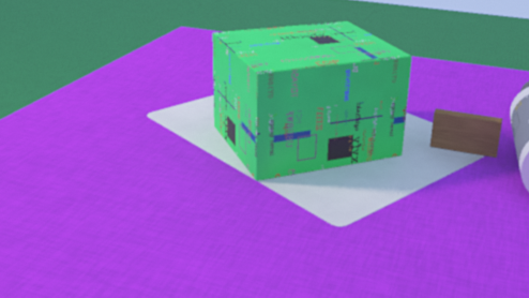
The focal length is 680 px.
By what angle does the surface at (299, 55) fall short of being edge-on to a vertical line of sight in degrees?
90 deg

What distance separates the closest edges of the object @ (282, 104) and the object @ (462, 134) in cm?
3.3 cm

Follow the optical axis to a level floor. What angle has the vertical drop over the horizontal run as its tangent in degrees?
26 deg

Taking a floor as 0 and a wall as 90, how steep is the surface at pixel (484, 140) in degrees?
90 deg

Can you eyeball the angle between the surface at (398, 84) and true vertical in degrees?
0 deg

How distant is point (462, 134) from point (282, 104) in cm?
17.3 cm

